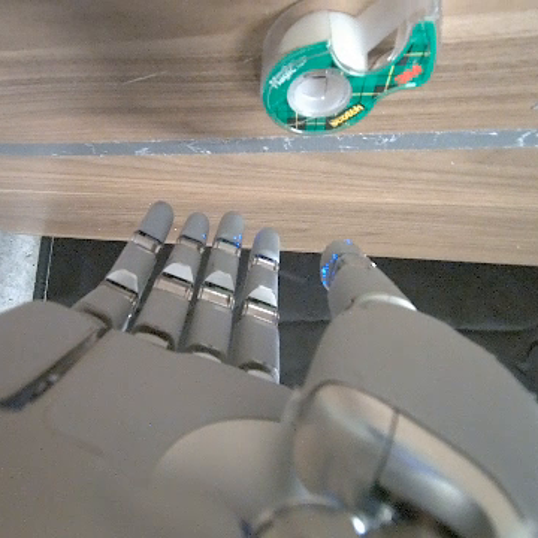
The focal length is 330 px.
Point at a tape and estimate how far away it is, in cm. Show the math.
Pixel: (348, 50)
Edge pixels: (263, 67), (432, 67)
Span in the image = 432 - 263 = 169 px
Real span ≈ 7.0 cm
Distance from the camera = focal length * real span / span in the image = 330 * 7.0 / 169 = 13.7 cm
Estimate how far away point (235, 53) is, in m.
0.168
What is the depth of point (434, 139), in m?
0.213
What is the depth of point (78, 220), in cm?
45.5
